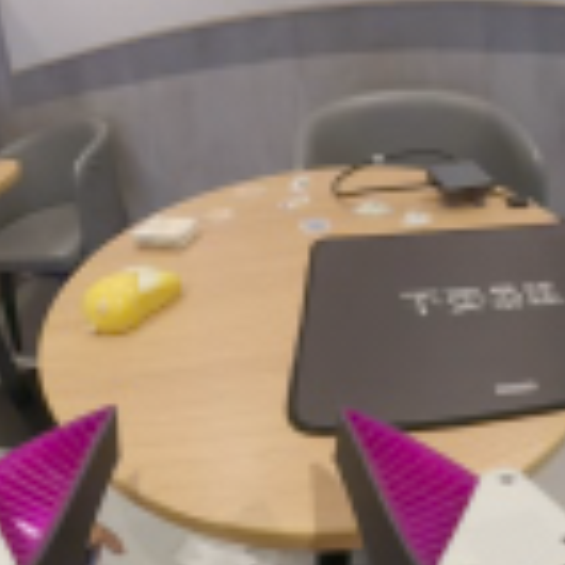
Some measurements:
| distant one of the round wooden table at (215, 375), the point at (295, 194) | point at (295, 194) |
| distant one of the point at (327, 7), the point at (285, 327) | point at (327, 7) |
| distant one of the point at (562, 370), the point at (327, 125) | point at (327, 125) |
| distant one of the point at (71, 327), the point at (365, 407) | point at (71, 327) |
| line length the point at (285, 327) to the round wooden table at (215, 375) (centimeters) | 7 |
